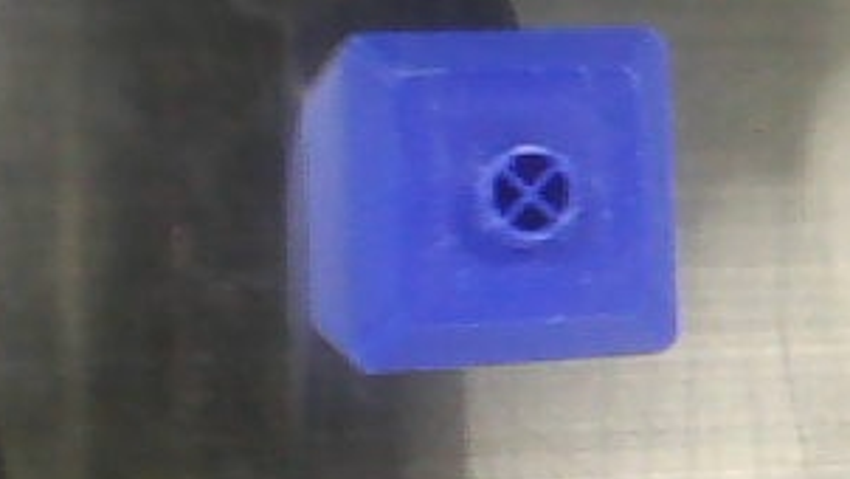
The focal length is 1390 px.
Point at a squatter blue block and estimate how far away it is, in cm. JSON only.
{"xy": [485, 170], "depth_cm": 17.7}
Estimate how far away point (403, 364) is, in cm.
18.0
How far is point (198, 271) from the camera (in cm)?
24.1
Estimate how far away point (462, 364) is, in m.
0.18
